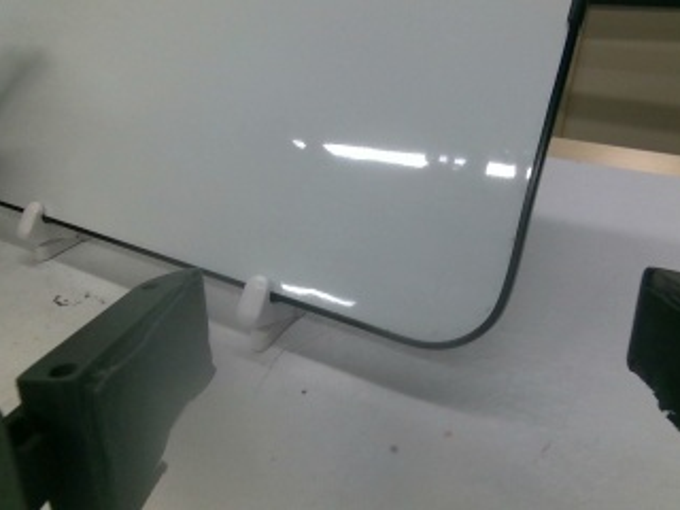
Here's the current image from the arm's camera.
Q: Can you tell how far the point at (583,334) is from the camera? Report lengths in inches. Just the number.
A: 8
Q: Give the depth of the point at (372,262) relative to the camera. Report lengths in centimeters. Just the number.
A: 19
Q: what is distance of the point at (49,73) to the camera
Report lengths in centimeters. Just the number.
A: 30
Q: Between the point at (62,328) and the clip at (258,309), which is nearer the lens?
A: clip at (258,309)
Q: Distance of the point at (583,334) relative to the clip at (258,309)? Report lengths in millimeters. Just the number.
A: 153
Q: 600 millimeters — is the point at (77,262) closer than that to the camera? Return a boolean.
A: true
